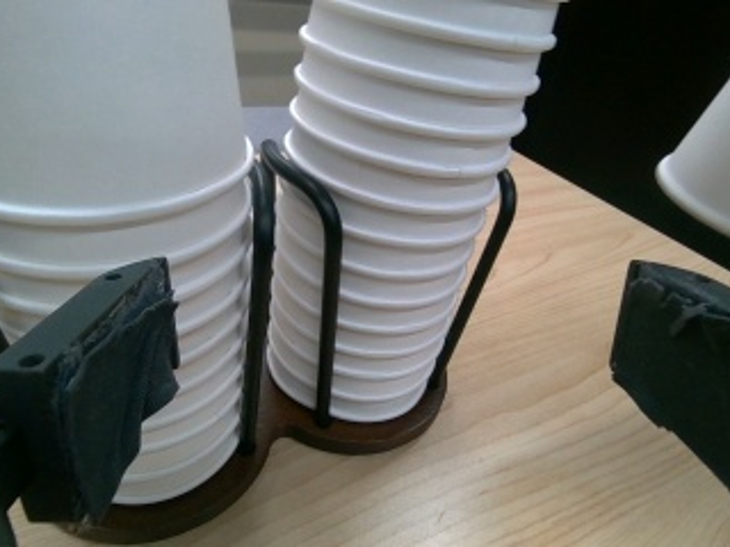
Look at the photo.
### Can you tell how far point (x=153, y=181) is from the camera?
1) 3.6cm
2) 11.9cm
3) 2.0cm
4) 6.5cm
2) 11.9cm

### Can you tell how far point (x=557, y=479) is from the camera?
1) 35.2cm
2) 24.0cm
2) 24.0cm

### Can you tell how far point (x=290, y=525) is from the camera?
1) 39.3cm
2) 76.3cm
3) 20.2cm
3) 20.2cm

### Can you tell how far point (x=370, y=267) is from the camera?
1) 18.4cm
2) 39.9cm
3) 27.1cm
1) 18.4cm

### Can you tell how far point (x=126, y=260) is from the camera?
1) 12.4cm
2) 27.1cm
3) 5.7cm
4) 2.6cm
1) 12.4cm

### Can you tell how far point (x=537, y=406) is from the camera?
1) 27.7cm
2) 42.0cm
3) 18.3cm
1) 27.7cm

